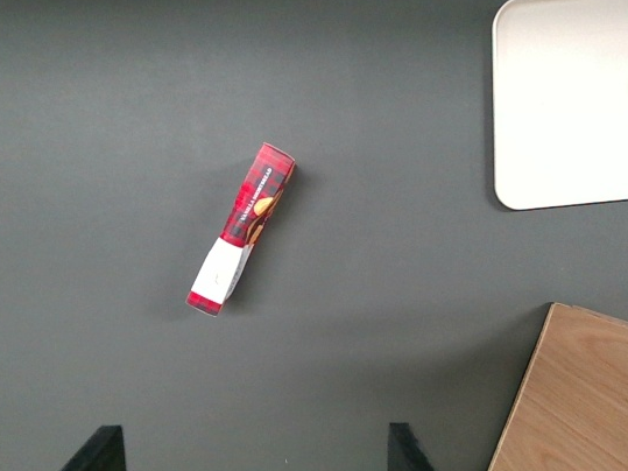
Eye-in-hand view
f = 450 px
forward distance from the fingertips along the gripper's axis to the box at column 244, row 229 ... 0.371 metres.
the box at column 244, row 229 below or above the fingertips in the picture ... Above.
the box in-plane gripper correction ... 0.034 metres to the left, 0.053 metres up.
